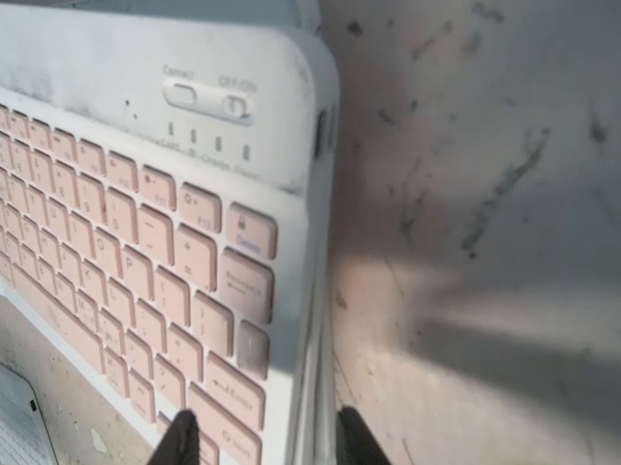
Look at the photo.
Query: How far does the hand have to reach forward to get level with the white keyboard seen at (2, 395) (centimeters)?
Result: 20.8 centimeters.
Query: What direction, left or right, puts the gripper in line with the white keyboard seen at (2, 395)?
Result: Left.
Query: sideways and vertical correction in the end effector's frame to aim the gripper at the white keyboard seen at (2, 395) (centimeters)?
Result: Left: 25.2 centimeters; down: 25.3 centimeters.
